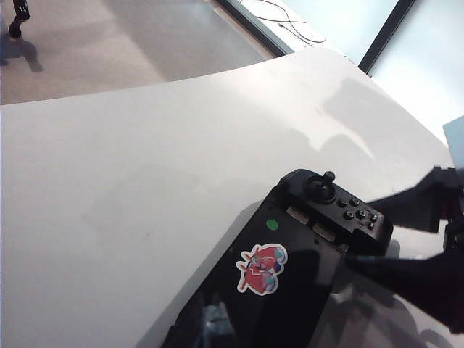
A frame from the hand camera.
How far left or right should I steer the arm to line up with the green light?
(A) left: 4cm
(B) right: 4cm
(B) right: 4cm
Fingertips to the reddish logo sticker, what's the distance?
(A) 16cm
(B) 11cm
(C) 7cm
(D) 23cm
(A) 16cm
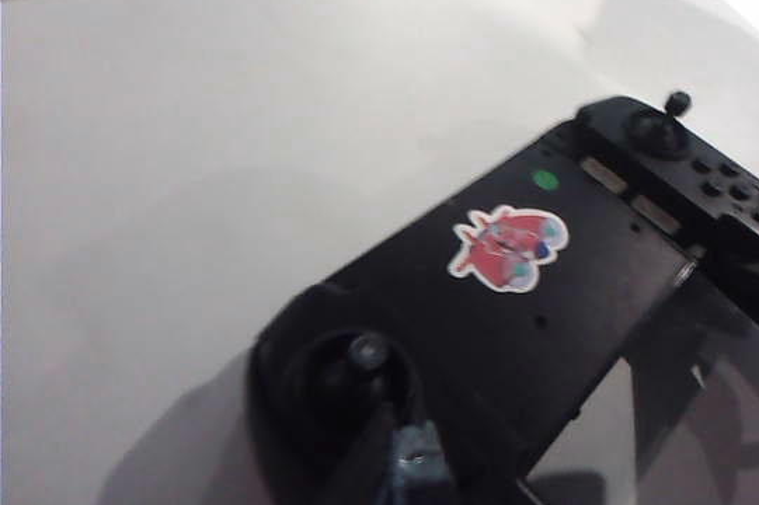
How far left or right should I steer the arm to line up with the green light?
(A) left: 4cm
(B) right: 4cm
(B) right: 4cm
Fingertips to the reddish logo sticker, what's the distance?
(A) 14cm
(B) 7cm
(A) 14cm
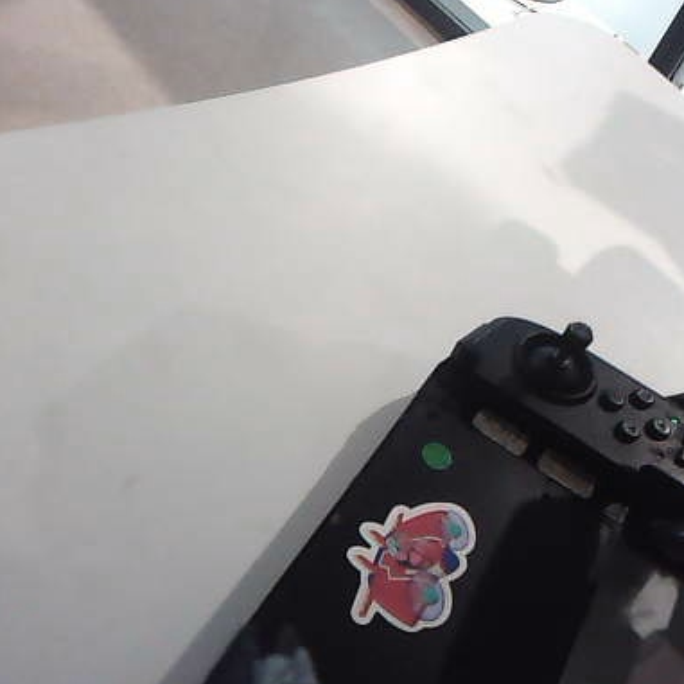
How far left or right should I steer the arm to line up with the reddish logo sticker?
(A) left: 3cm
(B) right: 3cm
(B) right: 3cm
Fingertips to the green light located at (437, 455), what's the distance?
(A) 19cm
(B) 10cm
(A) 19cm
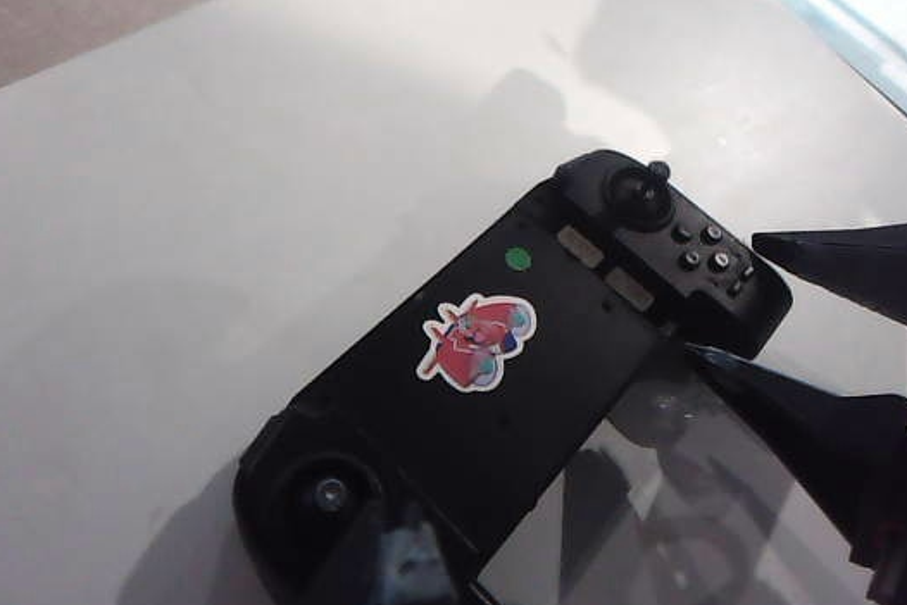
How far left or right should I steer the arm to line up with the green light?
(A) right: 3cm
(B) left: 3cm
(A) right: 3cm
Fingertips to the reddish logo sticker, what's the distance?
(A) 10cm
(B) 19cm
(B) 19cm
